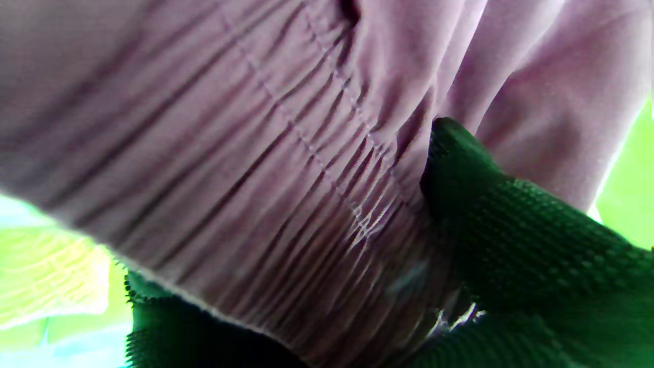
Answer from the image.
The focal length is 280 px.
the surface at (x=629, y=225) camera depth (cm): 55.1
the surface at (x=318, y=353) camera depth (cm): 7.4
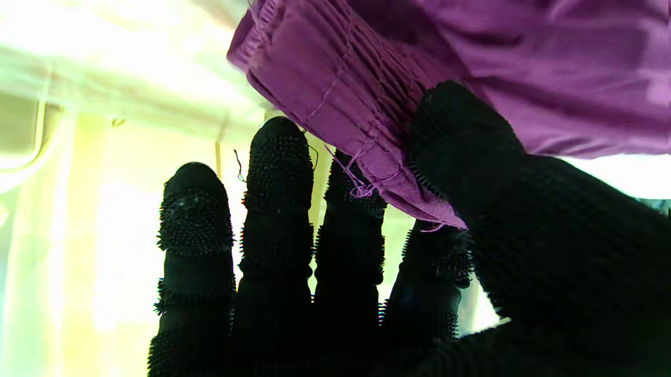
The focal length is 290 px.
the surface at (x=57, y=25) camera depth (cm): 19.3
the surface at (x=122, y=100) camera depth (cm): 35.0
